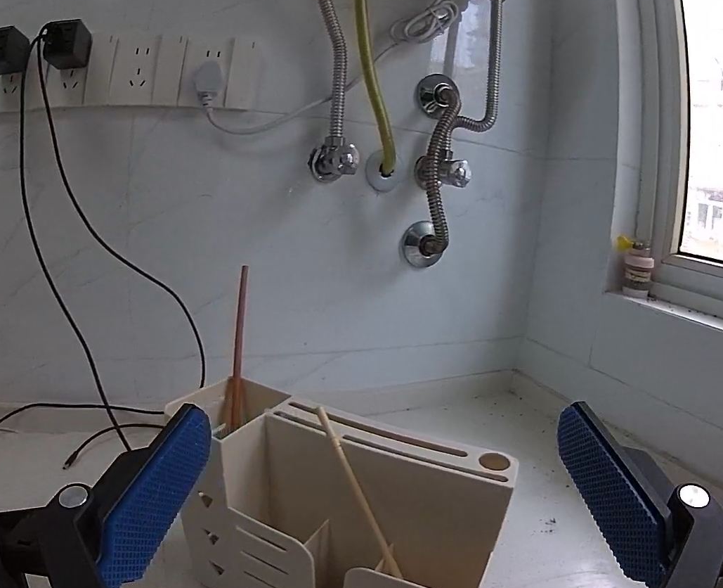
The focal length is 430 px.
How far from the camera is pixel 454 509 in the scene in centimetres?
21.7

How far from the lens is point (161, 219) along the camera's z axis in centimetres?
46.0

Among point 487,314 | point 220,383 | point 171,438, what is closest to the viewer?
point 171,438

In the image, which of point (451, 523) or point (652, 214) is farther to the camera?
point (652, 214)

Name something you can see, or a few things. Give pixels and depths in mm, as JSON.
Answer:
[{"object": "pale chopstick", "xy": [357, 491], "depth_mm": 233}, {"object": "brown chopstick", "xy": [239, 335], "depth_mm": 319}, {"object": "cream utensil holder", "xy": [445, 523], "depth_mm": 220}]

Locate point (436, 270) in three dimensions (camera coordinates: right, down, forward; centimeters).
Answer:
(10.8, -3.4, 61.4)

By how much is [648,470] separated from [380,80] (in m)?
0.541

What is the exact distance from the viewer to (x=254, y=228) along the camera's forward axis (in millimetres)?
505

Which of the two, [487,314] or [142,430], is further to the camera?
[487,314]

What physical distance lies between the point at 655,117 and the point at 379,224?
0.452 metres

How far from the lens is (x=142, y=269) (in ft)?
1.527

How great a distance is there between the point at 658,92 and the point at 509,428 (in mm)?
560

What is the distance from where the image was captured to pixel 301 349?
0.566m

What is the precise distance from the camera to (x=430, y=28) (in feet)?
1.551

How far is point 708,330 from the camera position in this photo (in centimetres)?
39.4

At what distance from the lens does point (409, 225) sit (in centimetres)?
58.0

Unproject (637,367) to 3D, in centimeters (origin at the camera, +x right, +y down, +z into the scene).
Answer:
(37.2, 10.1, 49.3)

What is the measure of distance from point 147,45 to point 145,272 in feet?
0.882
